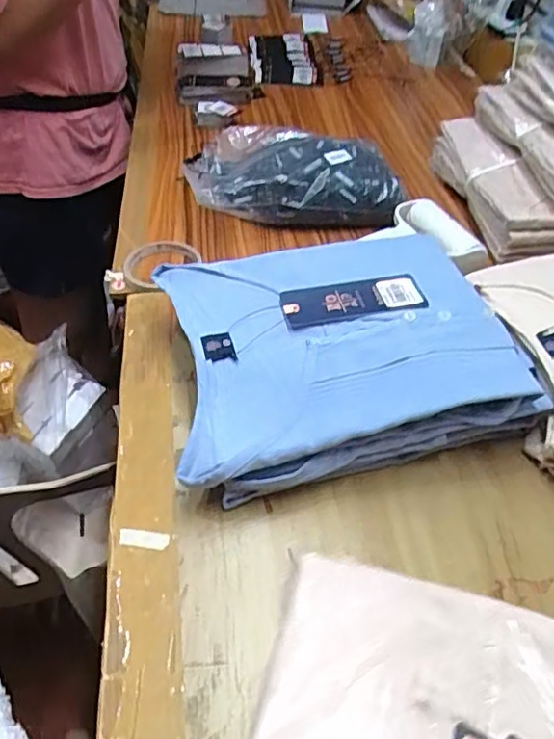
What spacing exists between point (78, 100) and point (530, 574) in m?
0.827

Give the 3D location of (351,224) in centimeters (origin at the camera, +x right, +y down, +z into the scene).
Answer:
(9.0, -17.6, 72.7)

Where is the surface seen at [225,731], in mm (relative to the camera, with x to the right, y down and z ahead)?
(-30, 208, 352)

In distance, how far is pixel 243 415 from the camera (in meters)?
0.451

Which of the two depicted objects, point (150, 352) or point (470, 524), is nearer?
point (470, 524)

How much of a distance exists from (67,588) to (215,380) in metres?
0.585

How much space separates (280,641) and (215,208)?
48.2 cm

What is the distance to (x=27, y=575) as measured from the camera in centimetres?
89.9

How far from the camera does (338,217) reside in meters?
0.719

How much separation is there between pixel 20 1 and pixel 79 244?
39.9 centimetres

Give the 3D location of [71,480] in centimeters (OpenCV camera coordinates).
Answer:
(-20.0, 10.8, 58.7)

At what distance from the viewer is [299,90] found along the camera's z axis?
102.2 centimetres

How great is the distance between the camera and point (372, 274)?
0.531 meters

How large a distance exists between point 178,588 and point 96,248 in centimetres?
73.8

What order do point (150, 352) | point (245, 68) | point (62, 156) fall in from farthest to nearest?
1. point (245, 68)
2. point (62, 156)
3. point (150, 352)

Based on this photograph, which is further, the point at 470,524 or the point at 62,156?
the point at 62,156

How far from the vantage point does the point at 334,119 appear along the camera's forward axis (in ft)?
3.166

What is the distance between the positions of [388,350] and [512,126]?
1.408 feet

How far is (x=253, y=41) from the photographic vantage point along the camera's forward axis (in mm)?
1149

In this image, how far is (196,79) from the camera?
0.956 m

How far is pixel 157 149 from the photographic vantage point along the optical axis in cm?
85.5

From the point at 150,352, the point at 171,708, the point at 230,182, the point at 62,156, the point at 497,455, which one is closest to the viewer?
the point at 171,708

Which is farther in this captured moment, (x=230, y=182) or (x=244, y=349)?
(x=230, y=182)
